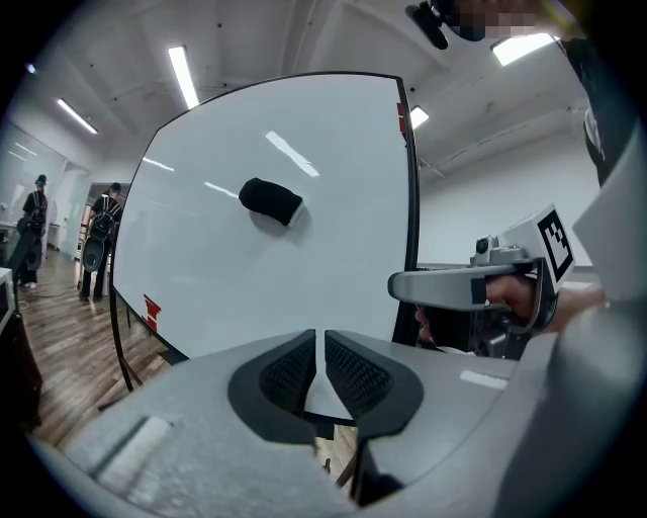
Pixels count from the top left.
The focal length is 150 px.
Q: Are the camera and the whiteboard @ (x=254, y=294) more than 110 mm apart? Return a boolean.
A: True
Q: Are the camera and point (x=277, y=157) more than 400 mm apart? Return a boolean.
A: False
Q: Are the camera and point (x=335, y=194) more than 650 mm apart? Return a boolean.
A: False
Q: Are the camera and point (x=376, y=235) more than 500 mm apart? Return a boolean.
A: False
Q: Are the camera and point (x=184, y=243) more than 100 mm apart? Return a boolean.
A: True
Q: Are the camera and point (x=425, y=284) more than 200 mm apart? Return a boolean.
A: False
